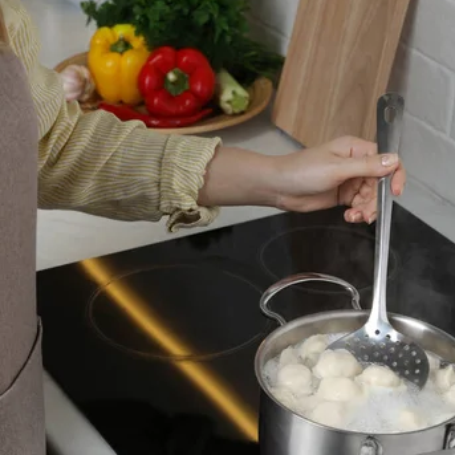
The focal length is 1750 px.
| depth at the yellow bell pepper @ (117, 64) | 2.1 m |
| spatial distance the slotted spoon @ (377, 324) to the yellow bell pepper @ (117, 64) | 0.7 m |
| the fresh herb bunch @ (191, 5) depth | 2.1 m |
